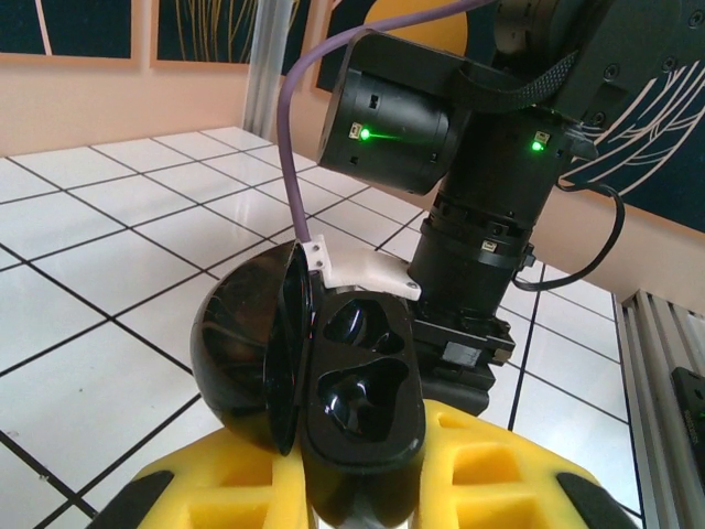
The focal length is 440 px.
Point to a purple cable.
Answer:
(284, 121)

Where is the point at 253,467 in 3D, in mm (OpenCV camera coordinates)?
(-15, 31, 68)

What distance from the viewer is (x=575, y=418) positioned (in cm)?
37.4

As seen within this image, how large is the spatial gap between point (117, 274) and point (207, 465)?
0.358 meters

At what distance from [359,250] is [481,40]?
53.8cm

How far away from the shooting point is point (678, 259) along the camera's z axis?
0.632 m

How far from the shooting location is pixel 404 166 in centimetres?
20.9

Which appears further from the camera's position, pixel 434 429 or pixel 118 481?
pixel 118 481

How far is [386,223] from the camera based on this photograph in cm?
62.3

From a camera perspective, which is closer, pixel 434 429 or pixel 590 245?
pixel 434 429

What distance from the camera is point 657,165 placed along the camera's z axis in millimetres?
605

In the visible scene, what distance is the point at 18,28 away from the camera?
454 mm

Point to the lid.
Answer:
[248, 347]

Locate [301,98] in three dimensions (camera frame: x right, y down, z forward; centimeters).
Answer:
(-9.2, -31.6, 81.6)

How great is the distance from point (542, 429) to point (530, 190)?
0.748 feet

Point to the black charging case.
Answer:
(364, 402)

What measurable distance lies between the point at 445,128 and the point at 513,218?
0.193 ft

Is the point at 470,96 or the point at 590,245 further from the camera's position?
the point at 590,245

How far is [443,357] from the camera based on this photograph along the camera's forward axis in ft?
0.735

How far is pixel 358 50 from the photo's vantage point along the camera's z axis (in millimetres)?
192
